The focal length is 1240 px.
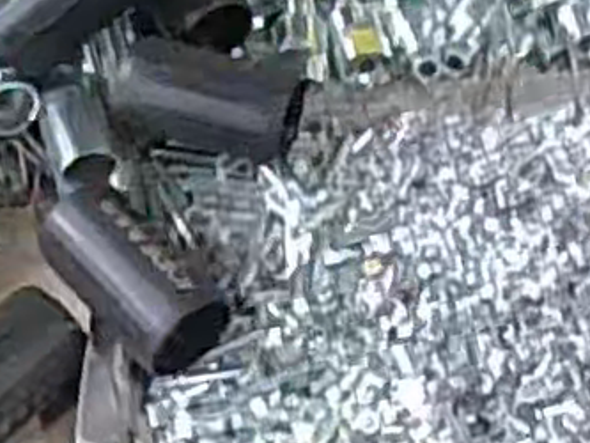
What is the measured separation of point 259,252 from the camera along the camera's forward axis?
1.411ft

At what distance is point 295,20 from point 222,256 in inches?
4.60

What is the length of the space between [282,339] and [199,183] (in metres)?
0.078

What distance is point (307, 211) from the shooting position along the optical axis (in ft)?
1.454

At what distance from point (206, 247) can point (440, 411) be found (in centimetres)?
10.2

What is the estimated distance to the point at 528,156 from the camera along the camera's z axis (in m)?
0.445

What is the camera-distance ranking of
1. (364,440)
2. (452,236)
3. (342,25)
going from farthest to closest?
(342,25), (452,236), (364,440)

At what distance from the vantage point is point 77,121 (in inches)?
17.44

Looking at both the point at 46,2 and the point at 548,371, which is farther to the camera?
the point at 46,2

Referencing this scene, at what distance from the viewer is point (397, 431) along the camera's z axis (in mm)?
388

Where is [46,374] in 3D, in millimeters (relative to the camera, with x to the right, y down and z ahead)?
(-78, 48, 396)

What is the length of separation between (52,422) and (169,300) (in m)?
0.058

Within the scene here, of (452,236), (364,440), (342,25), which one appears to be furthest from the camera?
(342,25)

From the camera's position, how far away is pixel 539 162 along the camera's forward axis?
44.2 centimetres

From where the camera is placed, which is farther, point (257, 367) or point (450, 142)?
point (450, 142)

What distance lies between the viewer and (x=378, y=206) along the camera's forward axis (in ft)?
1.453

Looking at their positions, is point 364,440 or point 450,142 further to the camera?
point 450,142

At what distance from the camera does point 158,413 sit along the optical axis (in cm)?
39.5

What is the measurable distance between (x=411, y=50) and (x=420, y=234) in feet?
0.303

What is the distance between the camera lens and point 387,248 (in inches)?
16.85

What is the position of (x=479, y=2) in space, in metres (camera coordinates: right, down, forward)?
(0.077, -0.091, 0.509)

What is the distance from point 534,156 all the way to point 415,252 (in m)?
0.060

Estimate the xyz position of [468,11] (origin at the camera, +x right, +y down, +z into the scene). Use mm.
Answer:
(72, -87, 505)
